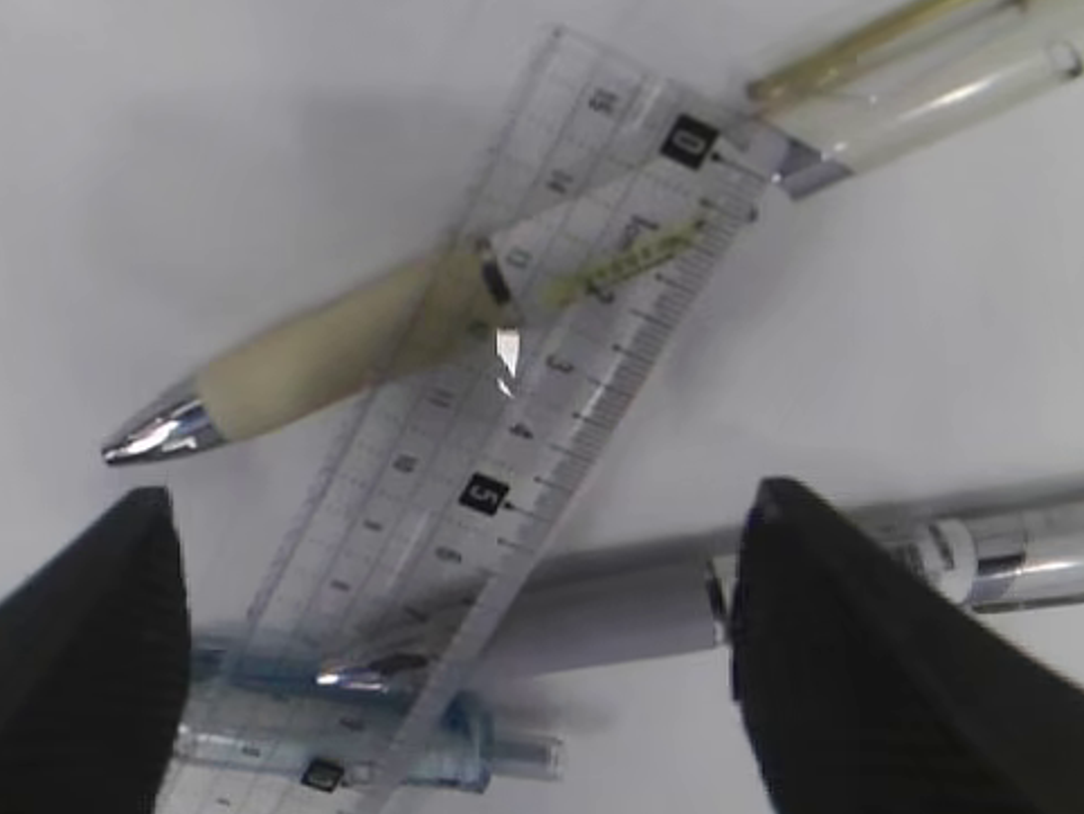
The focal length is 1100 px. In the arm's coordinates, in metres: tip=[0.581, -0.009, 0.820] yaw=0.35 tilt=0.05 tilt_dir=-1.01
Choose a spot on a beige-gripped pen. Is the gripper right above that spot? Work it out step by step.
Beige-gripped pen: at (329, 351)
Where the gripper would land: (452, 445)
Gap right in the picture ≈ -0.014 m
Gap up in the picture ≈ 0.011 m
Picture right, in the arm's axes = (cos(yaw), sin(yaw)) = (cos(0.35), sin(0.35)) = (0.939, 0.343)
Picture up, in the arm's axes = (-sin(yaw), cos(yaw)) = (-0.343, 0.939)
Move = gap right · picture right + gap up · picture up = -0.014 · (0.939, 0.343) + 0.011 · (-0.343, 0.939) = (-0.017, 0.006) m
Goal = tip + move = (0.581, -0.009) + (-0.017, 0.006) = (0.564, -0.003) m
Distance to move = √((-0.017)² + 0.006²) = 0.018 m
Lined up (within 0.02 m)? 0.018 < 0.02, so yes
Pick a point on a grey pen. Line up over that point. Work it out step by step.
Grey pen: at (1001, 554)
Where the gripper would land: (452, 445)
Gap right in the picture ≈ 0.073 m
Gap up in the picture ≈ -0.020 m
Picture right, in the arm's axes = (cos(yaw), sin(yaw)) = (cos(0.35), sin(0.35)) = (0.939, 0.343)
Picture up, in the arm's axes = (-sin(yaw), cos(yaw)) = (-0.343, 0.939)
Move = gap right · picture right + gap up · picture up = 0.073 · (0.939, 0.343) + (-0.020) · (-0.343, 0.939) = (0.075, 0.006) m
Goal = tip + move = (0.581, -0.009) + (0.075, 0.006) = (0.656, -0.003) m
Distance to move = √(0.075² + 0.006²) = 0.075 m
Lined up before moving (within 0.02 m)? 0.075 ≥ 0.02, so no
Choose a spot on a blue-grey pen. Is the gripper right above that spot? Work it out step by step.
Blue-grey pen: at (484, 756)
Where the gripper would land: (452, 445)
Gap right in the picture ≈ 0.004 m
Gap up in the picture ≈ -0.053 m
Picture right, in the arm's axes = (cos(yaw), sin(yaw)) = (cos(0.35), sin(0.35)) = (0.939, 0.343)
Picture up, in the arm's axes = (-sin(yaw), cos(yaw)) = (-0.343, 0.939)
Move = gap right · picture right + gap up · picture up = 0.004 · (0.939, 0.343) + (-0.053) · (-0.343, 0.939) = (0.022, -0.048) m
Goal = tip + move = (0.581, -0.009) + (0.022, -0.048) = (0.603, -0.057) m
Distance to move = √(0.022² + (-0.048)²) = 0.053 m
Lined up (within 0.02 m)? 0.053 ≥ 0.02, so no
